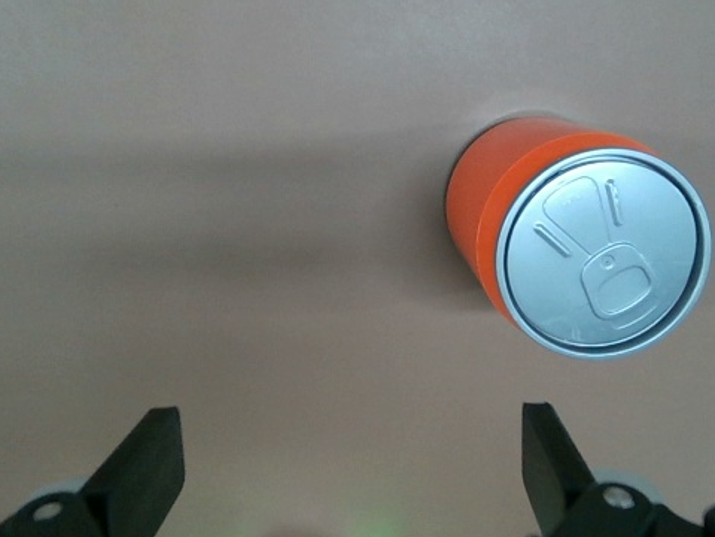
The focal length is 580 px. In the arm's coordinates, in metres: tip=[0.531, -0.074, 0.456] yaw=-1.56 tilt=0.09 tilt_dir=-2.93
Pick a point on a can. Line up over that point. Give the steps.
Can: pixel (581, 233)
Going straight down, the gripper lands at: (368, 173)
Gap right in the picture ≈ 0.158 m
Gap up in the picture ≈ -0.017 m
Picture right, in the arm's axes = (cos(yaw), sin(yaw)) = (cos(-1.56), sin(-1.56)) = (0.011, -1.000)
Picture up, in the arm's axes = (-sin(yaw), cos(yaw)) = (1.000, 0.011)
Move = gap right * picture right + gap up * picture up = 0.158 * (0.011, -1.000) + (-0.017) * (1.000, 0.011) = (-0.015, -0.158) m
New position = tip + move = (0.531, -0.074) + (-0.015, -0.158) = (0.516, -0.232) m
Distance to move = sqrt((-0.015)^2 + (-0.158)^2) = 0.159 m
Lined up to begin with (within 0.02 m)? 0.159 >= 0.02, so no
